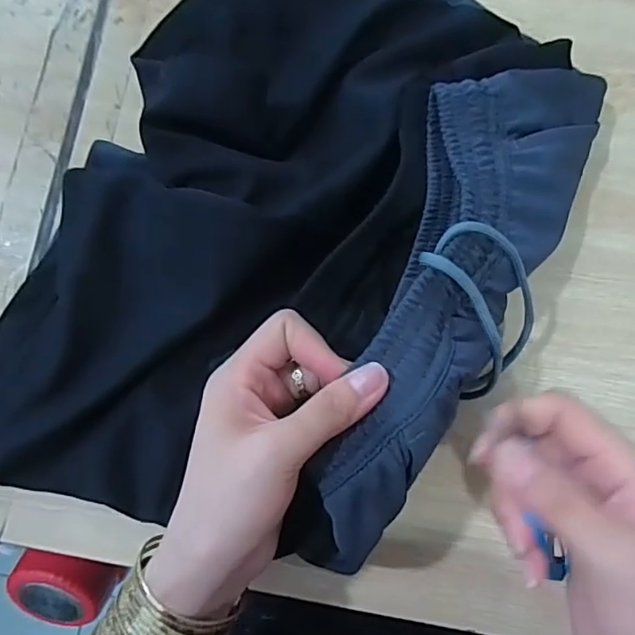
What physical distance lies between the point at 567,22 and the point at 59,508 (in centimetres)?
45.9

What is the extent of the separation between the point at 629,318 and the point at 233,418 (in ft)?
0.829

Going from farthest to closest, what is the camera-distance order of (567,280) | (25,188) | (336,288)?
(25,188), (567,280), (336,288)

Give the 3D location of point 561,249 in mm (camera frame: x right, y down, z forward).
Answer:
(159, -43, 344)

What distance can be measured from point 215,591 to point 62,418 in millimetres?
163

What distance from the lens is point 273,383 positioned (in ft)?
0.815

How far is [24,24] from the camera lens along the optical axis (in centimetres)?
41.1

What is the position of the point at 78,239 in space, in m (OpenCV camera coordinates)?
(-0.142, -0.046, 0.350)

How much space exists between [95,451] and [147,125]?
7.51 inches

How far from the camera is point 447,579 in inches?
12.29

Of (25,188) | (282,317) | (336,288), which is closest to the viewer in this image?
(282,317)

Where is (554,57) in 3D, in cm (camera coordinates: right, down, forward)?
(13.5, -14.6, 30.5)

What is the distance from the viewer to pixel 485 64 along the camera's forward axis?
1.010 ft

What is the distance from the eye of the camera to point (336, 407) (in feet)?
0.746

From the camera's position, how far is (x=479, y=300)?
257 mm

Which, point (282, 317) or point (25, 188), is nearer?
point (282, 317)

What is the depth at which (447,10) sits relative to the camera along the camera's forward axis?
364 millimetres

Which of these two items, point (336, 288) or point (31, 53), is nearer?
point (336, 288)

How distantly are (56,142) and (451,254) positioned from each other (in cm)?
28.8

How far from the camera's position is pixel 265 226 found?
1.017ft

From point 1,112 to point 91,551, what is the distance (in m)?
0.296

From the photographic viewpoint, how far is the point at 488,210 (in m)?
0.284
